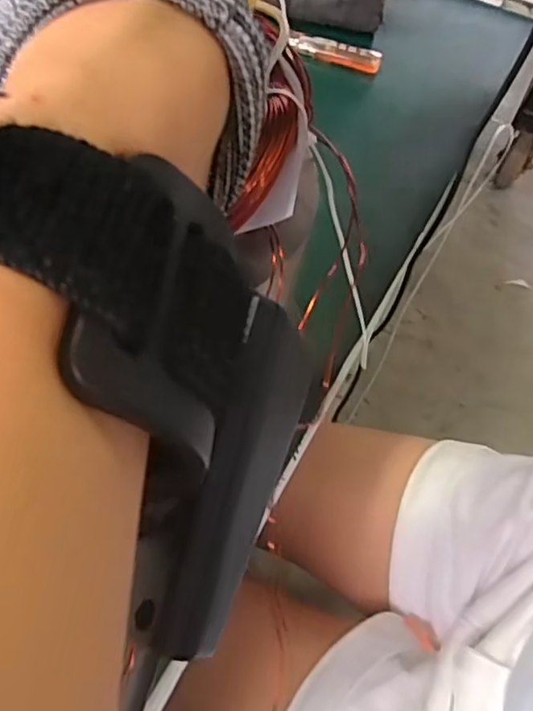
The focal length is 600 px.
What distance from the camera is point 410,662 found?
1.436ft

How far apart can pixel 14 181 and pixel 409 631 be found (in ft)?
1.547

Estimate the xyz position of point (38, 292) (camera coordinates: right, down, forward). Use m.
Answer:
(-0.025, -0.007, 0.063)

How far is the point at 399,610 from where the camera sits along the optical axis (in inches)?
19.09

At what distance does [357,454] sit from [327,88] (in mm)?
311

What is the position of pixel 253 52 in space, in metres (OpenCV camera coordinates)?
(-0.003, -0.054, 0.102)

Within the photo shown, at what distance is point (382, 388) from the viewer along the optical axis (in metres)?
1.168

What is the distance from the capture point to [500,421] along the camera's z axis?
1.173m

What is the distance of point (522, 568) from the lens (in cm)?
44.0

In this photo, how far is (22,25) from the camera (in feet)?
0.309

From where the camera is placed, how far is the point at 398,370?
120.7 centimetres

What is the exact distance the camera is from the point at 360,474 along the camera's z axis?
526 millimetres

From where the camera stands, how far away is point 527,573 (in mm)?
436

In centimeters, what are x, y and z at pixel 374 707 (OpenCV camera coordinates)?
(6.5, 22.1, 41.5)
